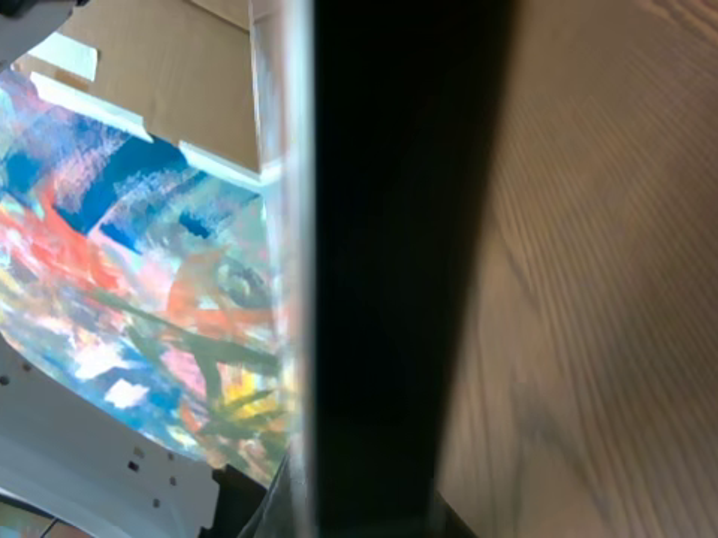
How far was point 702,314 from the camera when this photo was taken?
243 mm

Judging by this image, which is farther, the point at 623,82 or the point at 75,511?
the point at 623,82

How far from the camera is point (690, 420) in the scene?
228 millimetres

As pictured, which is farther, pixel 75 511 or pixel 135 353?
pixel 135 353

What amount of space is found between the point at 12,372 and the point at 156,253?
2.288 ft

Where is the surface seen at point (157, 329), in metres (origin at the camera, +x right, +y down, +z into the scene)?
(-0.457, 0.138, 1.078)

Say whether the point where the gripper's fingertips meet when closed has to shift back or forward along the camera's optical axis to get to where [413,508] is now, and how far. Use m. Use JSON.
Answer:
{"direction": "back", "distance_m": 0.033}

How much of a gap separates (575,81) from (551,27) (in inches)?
4.74

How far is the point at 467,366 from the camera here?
0.41 meters

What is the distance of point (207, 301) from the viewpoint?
100.8cm

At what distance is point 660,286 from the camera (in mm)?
271

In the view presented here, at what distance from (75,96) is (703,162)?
80.3 centimetres

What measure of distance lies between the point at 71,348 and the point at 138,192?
54.4 centimetres

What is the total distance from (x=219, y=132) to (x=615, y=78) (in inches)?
22.24

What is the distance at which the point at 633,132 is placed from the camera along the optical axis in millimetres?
337

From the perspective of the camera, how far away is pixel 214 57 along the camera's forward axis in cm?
68.0

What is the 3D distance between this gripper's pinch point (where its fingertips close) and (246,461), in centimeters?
149.1

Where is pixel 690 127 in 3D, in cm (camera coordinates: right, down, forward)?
(19.6, -8.4, 29.5)

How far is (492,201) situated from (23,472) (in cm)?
42.4

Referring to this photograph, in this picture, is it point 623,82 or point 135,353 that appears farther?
point 135,353

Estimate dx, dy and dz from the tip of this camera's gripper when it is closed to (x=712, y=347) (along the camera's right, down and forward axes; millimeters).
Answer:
(169, 2, 137)

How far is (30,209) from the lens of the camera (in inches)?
34.42

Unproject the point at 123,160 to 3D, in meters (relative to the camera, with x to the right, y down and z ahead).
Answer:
(-0.399, -0.184, 0.798)

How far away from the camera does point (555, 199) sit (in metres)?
0.39

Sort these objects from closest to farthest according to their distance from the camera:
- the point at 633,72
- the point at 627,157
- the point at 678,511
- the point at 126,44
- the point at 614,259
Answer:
the point at 678,511
the point at 614,259
the point at 627,157
the point at 633,72
the point at 126,44

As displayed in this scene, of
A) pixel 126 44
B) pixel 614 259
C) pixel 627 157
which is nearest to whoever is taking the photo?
pixel 614 259

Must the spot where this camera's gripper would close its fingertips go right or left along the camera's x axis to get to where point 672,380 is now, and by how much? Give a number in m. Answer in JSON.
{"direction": "right", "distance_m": 0.158}
